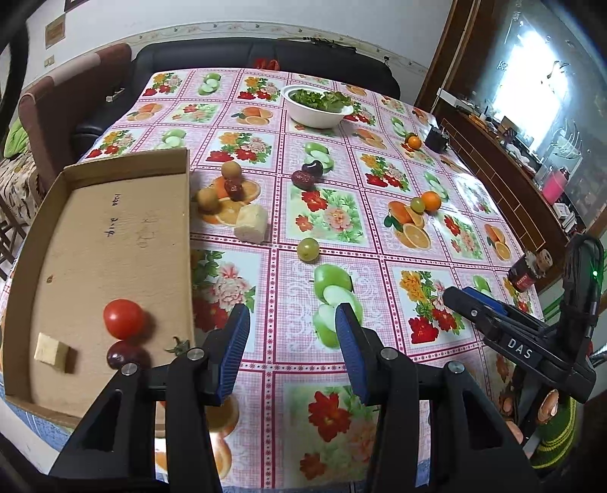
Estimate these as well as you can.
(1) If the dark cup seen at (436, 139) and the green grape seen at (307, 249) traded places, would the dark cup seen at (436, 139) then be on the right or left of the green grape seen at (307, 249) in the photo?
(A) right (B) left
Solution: (B)
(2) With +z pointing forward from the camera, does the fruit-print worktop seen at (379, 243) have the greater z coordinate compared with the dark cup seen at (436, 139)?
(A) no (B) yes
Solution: (A)
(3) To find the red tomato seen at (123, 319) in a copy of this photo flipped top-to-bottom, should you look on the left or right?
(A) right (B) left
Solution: (B)
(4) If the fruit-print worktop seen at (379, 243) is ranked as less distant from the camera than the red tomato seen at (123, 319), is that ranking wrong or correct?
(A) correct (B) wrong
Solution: (B)
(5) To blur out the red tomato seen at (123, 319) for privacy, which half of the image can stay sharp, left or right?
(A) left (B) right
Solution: (B)
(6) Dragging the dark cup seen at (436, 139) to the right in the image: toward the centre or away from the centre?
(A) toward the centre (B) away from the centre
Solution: (B)
